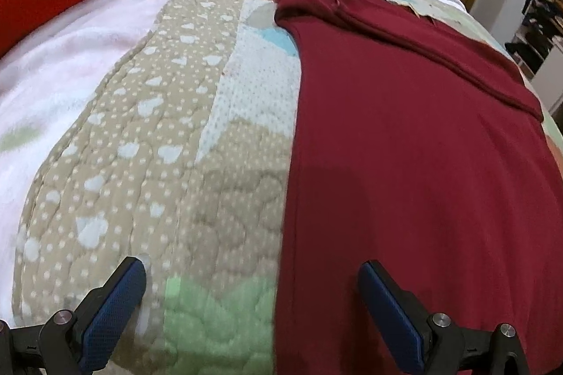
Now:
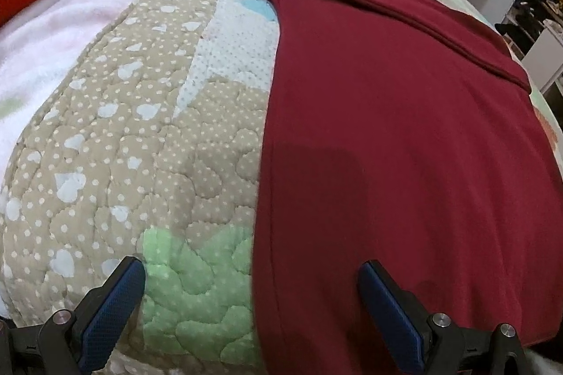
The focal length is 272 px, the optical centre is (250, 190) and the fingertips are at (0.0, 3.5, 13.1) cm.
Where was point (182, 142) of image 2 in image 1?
[205, 189]
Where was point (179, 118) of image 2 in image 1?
[201, 163]
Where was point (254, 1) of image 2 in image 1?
[274, 33]
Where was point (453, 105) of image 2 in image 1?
[467, 143]
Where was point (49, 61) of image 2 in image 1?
[66, 89]
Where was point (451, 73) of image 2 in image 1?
[466, 108]
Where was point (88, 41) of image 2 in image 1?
[106, 71]
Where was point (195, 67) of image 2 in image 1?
[218, 107]
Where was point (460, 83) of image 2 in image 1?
[474, 116]
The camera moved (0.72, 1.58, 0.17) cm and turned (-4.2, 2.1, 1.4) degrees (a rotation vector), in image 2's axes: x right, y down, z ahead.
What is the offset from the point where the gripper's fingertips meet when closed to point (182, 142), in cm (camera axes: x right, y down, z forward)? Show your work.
Match in image 1: (205, 189)
Lens distortion: too large to triangulate
Estimated depth ~ 14.3 cm
Right of the camera = (x - centre x) * depth / focal length = (182 - 250) * 14.3 / 272 = -3.6 cm
Down from the camera = (y - centre y) * depth / focal length = (142 - 190) * 14.3 / 272 = -2.5 cm
From the fingertips = (right, down, depth) - fingertips = (-3.6, -2.5, 14.3) - (0.0, 3.5, 13.1) = (-3.6, -6.0, 1.2) cm
Between the fingers? no
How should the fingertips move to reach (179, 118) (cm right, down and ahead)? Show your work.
Match in image 1: (201, 163)
Lens distortion: too large to triangulate
Estimated depth ~ 15.0 cm
Right of the camera ~ -4.2 cm
Down from the camera ~ -4.2 cm
From the fingertips = (right, down, depth) - fingertips = (-4.2, -4.2, 15.0) - (0.0, 3.5, 13.1) = (-4.2, -7.7, 1.9) cm
Between the fingers? no
